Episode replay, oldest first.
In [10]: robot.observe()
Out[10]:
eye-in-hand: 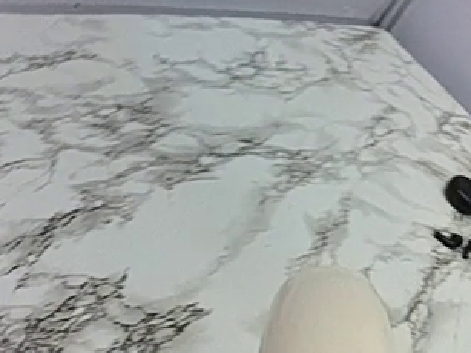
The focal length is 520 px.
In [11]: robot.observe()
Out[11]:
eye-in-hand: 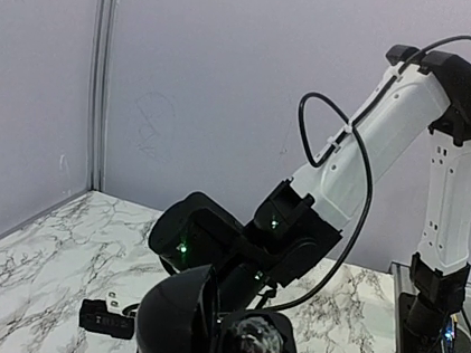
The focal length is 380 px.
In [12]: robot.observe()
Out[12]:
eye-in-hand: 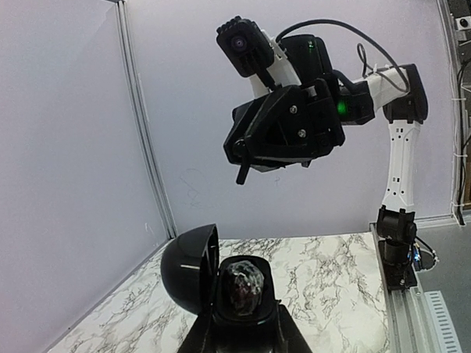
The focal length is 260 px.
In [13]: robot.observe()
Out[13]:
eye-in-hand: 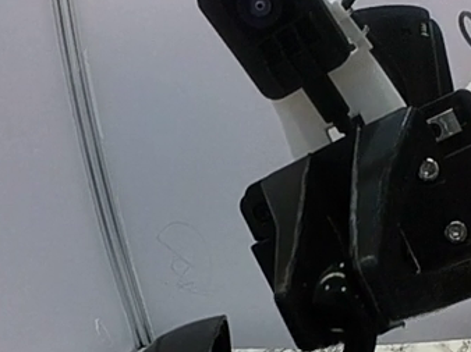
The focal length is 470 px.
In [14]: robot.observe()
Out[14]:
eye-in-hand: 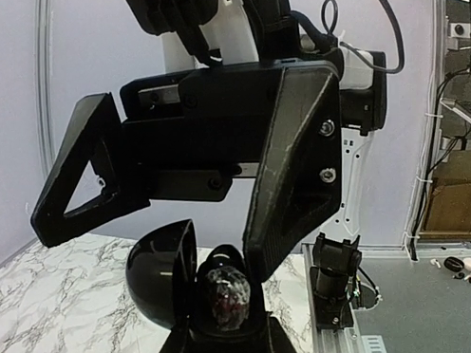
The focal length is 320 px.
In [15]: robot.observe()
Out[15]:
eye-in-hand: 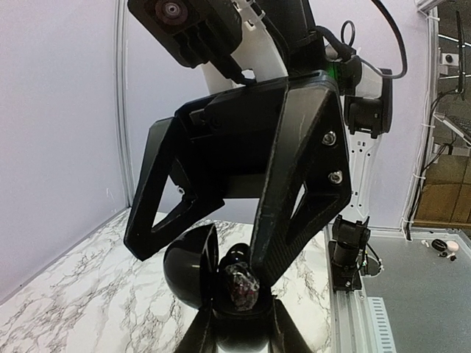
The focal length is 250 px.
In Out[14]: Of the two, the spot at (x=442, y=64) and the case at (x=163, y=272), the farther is the spot at (x=442, y=64).
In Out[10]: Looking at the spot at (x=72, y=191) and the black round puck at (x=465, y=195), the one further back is the black round puck at (x=465, y=195).
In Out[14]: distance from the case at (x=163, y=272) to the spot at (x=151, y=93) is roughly 11.2 cm
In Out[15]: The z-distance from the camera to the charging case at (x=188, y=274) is 7.7 cm.
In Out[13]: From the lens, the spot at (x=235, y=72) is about 80.2 cm away.
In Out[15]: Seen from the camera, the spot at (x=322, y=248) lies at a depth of 64.4 cm.
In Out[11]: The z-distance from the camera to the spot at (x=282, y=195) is 38.1 cm.
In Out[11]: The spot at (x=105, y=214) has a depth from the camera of 76.7 cm.
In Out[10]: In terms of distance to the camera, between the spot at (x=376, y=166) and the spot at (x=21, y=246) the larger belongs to the spot at (x=376, y=166).
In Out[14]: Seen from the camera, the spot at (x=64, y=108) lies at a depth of 79.4 cm.
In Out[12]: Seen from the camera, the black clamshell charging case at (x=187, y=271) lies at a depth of 7.3 cm.
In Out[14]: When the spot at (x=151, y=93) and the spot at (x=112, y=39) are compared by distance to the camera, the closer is the spot at (x=151, y=93).
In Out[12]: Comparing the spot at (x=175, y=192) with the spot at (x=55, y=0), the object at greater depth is the spot at (x=175, y=192).
